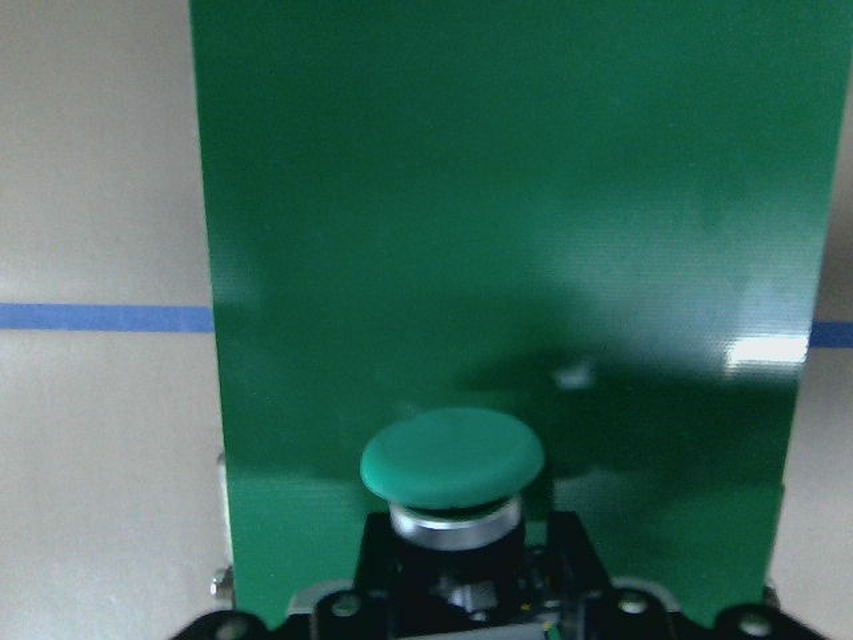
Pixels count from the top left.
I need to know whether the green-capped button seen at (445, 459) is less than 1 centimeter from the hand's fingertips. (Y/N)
N
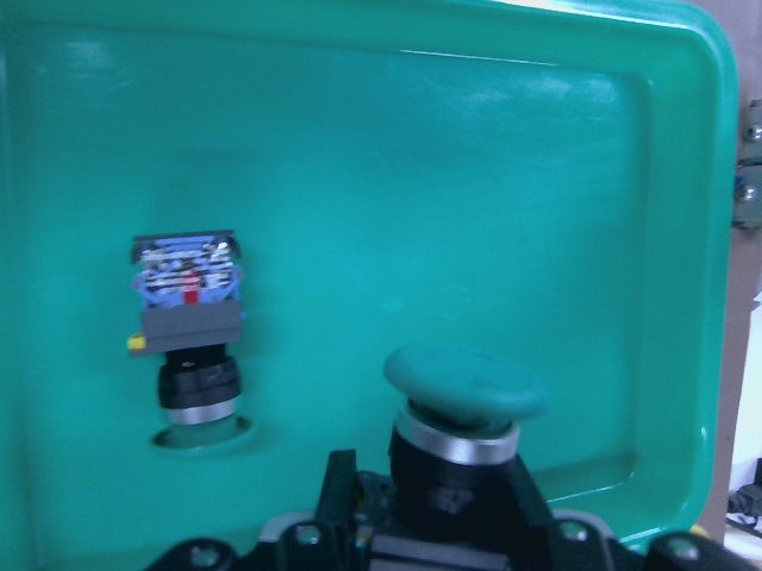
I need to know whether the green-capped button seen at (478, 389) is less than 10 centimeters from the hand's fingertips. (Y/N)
Y
